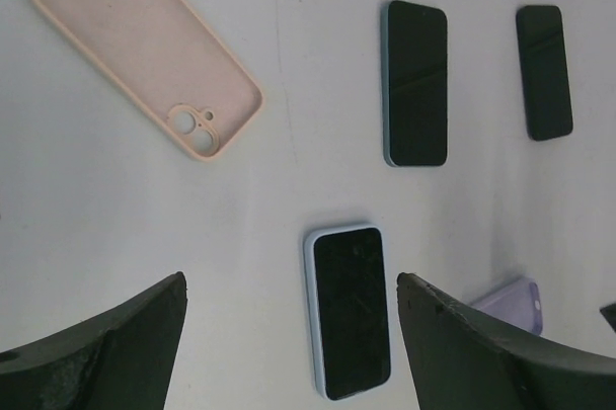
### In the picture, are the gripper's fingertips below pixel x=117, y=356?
no

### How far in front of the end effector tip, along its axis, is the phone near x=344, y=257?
0.116 m

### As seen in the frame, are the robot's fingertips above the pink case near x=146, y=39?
no

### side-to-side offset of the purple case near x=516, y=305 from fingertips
0.256 m to the right

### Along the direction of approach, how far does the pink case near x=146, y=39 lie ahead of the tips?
0.190 m

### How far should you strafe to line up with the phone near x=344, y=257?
0.044 m to the right

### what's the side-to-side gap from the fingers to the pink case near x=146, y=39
0.098 m to the left

